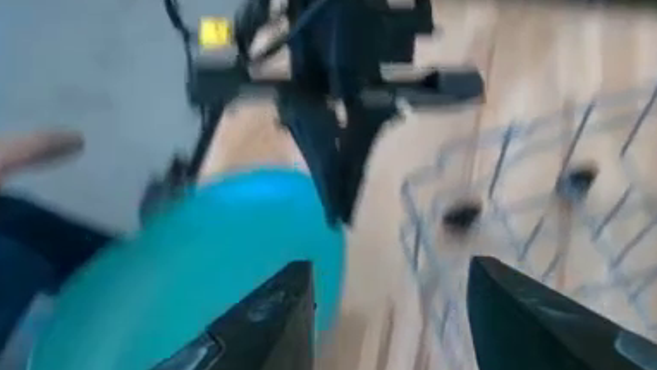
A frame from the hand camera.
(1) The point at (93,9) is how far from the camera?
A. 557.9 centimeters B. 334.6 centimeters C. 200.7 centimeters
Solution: C
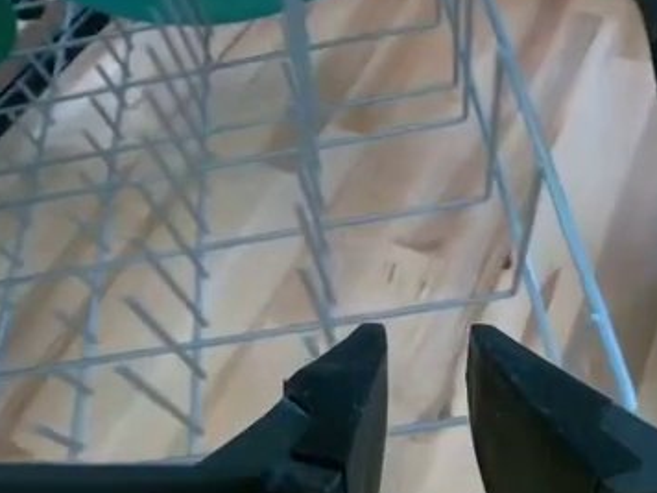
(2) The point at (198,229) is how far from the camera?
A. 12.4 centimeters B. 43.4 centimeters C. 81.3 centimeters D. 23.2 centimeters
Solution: B
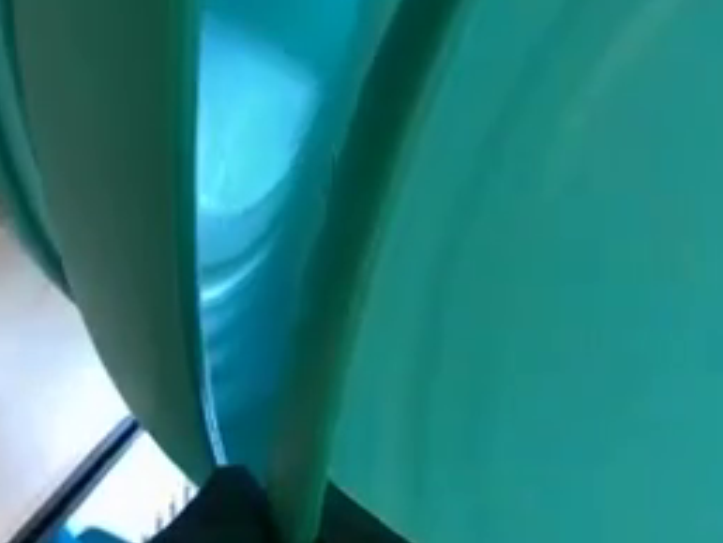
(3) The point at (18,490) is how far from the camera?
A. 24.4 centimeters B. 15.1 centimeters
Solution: A
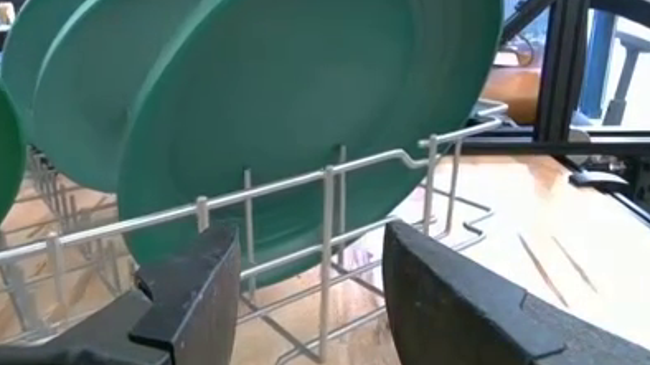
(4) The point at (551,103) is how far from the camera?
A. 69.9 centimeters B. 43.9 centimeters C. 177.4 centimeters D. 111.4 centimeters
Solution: A
